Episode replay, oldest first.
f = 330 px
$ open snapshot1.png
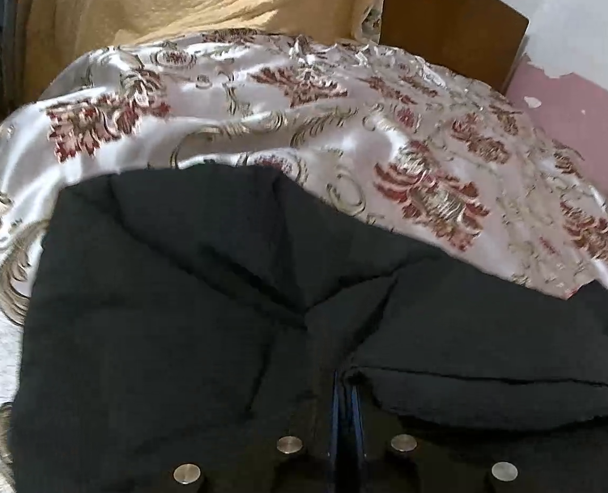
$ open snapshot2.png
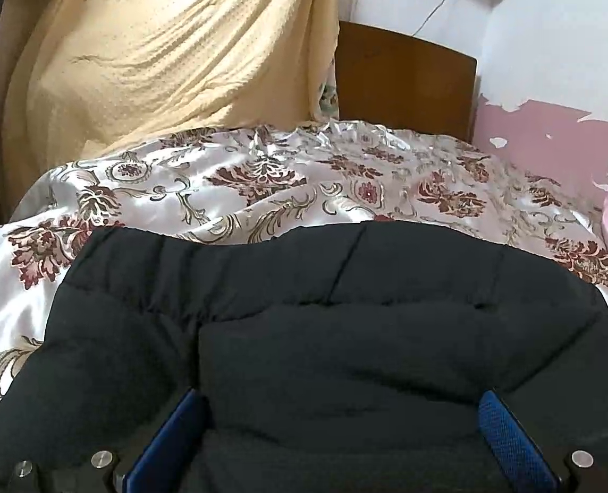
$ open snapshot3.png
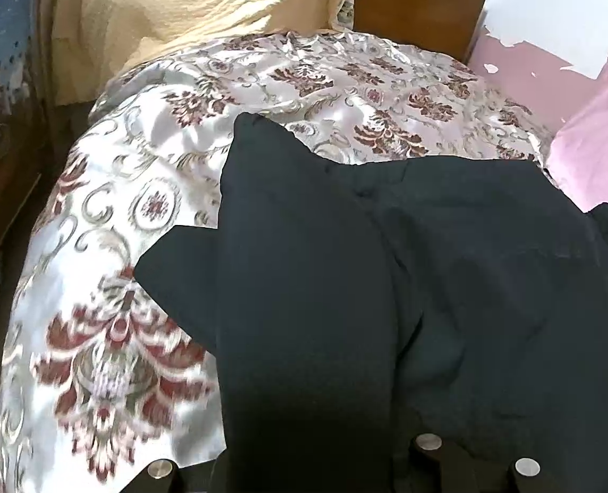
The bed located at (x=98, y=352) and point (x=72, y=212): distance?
Roughly 0.191 meters.

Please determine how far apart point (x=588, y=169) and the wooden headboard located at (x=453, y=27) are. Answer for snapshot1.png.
My estimate is 0.854 meters.

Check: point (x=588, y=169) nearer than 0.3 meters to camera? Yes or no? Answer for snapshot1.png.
no

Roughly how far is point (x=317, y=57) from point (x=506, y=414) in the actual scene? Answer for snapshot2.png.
They're about 1.397 meters apart.

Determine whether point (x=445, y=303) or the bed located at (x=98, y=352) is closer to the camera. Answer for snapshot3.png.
Pretty sure it's point (x=445, y=303).

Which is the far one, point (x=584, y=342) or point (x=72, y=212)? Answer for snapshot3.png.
Point (x=72, y=212) is further.

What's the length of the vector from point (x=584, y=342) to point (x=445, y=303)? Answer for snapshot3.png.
They're about 0.091 meters apart.

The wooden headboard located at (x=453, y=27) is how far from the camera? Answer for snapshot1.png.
The wooden headboard located at (x=453, y=27) sits about 1.103 meters away.

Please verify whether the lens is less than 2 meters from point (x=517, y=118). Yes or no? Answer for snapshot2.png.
yes

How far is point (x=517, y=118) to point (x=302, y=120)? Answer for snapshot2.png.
Just about 0.937 meters.

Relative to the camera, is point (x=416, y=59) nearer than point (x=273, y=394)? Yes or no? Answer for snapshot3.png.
no

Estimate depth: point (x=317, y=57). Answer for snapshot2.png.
Point (x=317, y=57) sits about 1.195 meters away.

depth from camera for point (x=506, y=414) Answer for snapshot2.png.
Somewhere near 0.080 meters.

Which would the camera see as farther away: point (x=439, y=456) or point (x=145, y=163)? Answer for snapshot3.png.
It's point (x=145, y=163).

